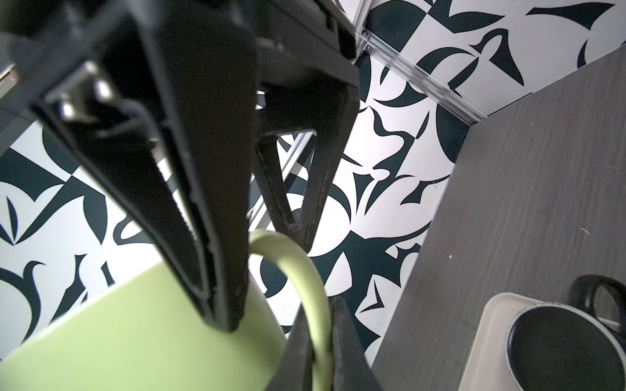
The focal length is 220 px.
Find the depth of point x=435, y=134. Use mm. 682 millimeters.
Depth of point x=387, y=92 from the viewer? Use mm. 682 millimeters.
how far away is point x=139, y=331 from the camera in this shot
Use mm. 67 millimeters.
what depth is point x=384, y=23 at
Use mm. 614 millimeters.
What's the z-distance of point x=303, y=263 from the camera? Use mm. 74 millimeters.
whats closer to the camera point x=570, y=39 or point x=381, y=35 Point x=570, y=39.
What's the length of the vector from point x=139, y=331 to point x=387, y=92? Use mm. 739 millimeters.
Please give distance of point x=570, y=39 from point x=384, y=23. Use mm. 400 millimeters.
